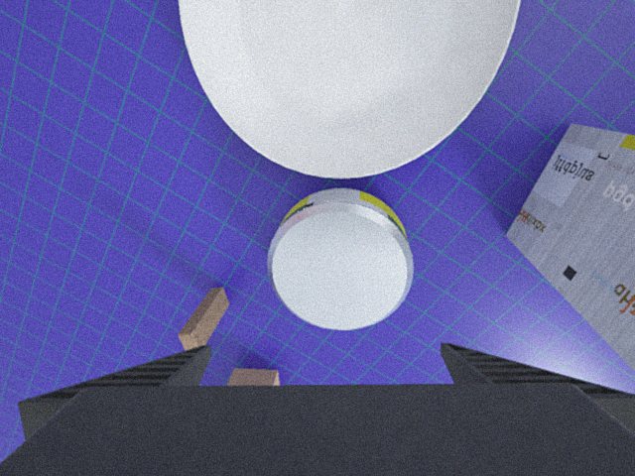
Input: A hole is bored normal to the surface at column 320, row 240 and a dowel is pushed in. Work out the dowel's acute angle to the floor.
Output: 90°.
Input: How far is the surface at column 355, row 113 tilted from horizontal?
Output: 0°.
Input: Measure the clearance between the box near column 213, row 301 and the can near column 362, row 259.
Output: 5 cm.
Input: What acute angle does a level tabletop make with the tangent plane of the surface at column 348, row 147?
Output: 29°.
